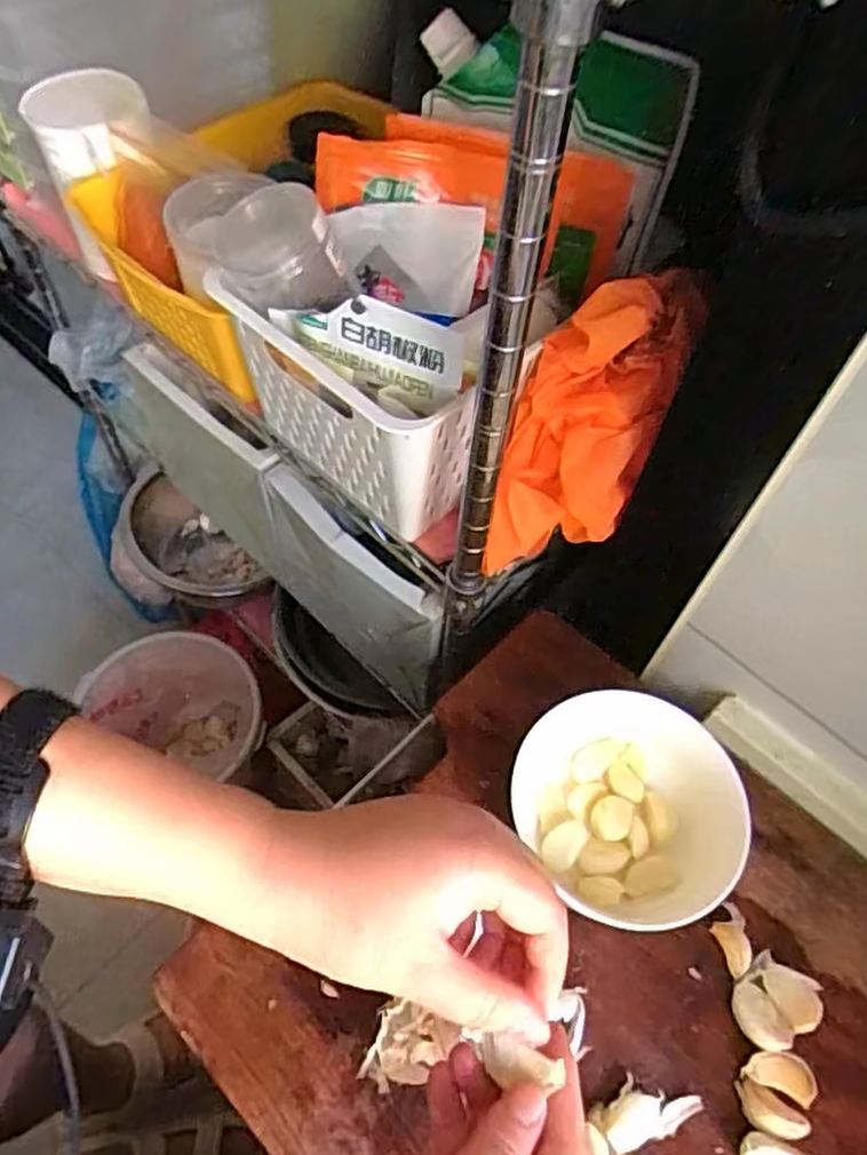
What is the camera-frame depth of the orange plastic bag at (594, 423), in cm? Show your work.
Opposite edges: (648, 275), (527, 560)
Real size parallel to the image plane: about 17.7 cm
Size in pixels = sqrt((648 - 527)^2 + (560 - 275)^2) = 310 px
Focal length: about 780 px
Distance from the camera = focal length * real size / size in pixels = 780 * 17.7 / 310 = 44.5 cm
